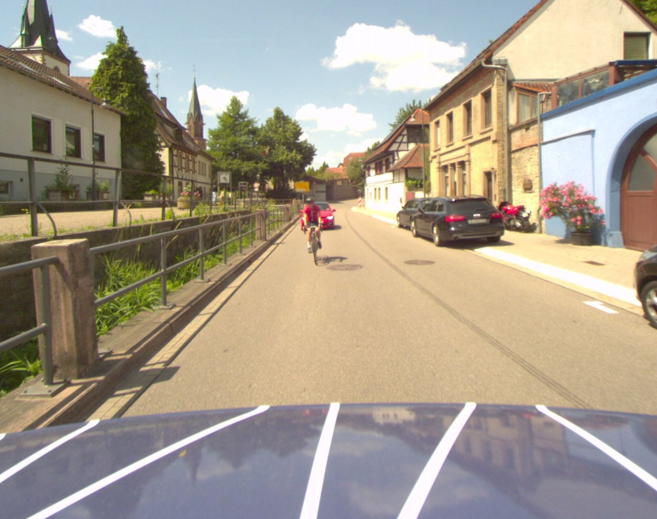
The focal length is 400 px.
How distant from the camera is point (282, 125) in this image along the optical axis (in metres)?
59.4

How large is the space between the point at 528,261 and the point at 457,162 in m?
12.2

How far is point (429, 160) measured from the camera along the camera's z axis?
24740 mm

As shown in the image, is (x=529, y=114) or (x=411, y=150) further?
(x=411, y=150)

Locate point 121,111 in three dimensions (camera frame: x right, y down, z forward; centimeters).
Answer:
(-1431, -1022, 2693)

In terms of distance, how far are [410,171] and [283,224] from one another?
1214 centimetres

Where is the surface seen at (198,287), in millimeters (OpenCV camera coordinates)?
(-2367, 473, 7525)

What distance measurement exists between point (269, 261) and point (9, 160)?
50.2 feet

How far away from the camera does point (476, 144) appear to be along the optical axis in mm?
17442

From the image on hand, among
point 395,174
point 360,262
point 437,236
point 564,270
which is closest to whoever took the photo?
point 564,270

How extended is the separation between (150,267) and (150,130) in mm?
25519

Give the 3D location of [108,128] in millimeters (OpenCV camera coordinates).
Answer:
(-14455, -8593, 25717)

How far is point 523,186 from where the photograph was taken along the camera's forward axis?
14.4m

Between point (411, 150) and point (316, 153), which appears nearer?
point (411, 150)

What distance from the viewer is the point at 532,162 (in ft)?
44.9

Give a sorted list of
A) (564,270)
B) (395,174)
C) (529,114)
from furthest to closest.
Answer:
(395,174), (529,114), (564,270)

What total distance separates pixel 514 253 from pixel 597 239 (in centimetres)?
244

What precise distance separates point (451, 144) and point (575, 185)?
33.4 ft

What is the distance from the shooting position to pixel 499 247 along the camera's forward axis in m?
11.4

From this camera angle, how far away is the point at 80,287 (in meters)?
3.49

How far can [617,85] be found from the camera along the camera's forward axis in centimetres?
958

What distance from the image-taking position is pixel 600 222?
10424 mm

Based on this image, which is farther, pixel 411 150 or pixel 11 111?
pixel 411 150
